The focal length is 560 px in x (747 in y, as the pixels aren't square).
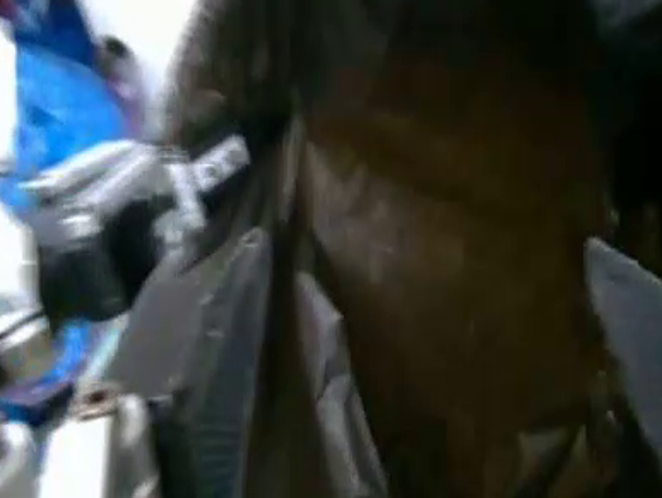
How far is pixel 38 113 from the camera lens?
63.7 centimetres

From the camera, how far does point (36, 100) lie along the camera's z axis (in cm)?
64.1

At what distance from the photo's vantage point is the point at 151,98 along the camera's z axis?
771 mm

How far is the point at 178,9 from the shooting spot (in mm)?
650
